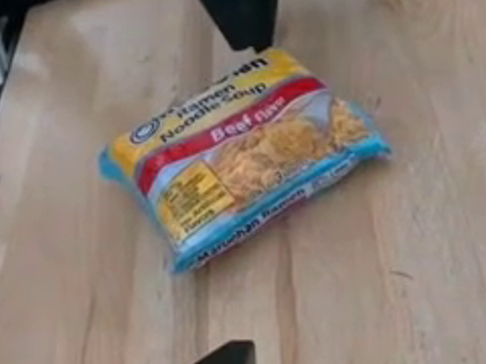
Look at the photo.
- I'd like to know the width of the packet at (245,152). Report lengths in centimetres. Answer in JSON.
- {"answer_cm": 12.4}
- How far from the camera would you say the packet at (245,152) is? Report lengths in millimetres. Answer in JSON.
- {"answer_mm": 351}
